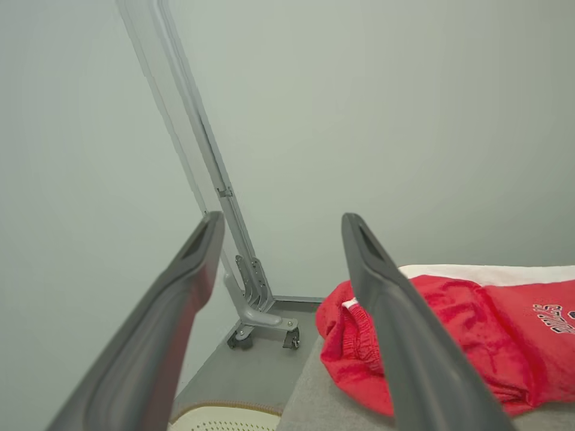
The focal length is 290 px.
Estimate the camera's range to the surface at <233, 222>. 979 millimeters
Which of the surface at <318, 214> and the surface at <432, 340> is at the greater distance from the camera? the surface at <318, 214>
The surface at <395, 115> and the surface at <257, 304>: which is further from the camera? the surface at <257, 304>
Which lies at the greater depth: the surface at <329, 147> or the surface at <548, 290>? the surface at <329, 147>
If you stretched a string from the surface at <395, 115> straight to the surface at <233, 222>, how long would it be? 585 millimeters
